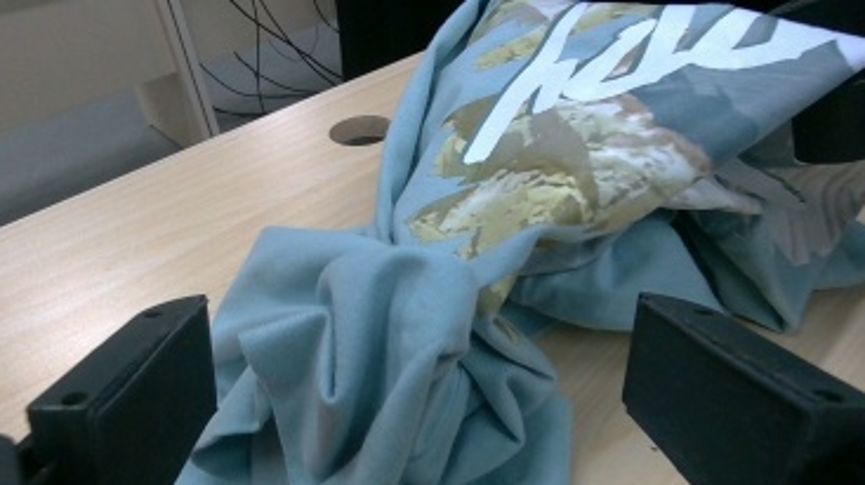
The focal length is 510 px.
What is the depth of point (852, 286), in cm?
22.5
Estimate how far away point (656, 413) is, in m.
0.091
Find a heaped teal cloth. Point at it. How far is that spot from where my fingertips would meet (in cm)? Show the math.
Where the fingertips would meet: at (422, 317), depth ≈ 11.4 cm
Heaped teal cloth: at (597, 182), depth ≈ 12.5 cm
Forward = object depth − fingertip depth = 12.5 − 11.4 = 1.1 cm
Right of the fingertips ≈ 4.4 cm
Down from the fingertips ≈ -3.2 cm
Straight-line distance = √(forward² + right² + down²) = √(1.1² + 4.4² + (-3.2)²) = 5.6 cm
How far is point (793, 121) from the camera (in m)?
0.147
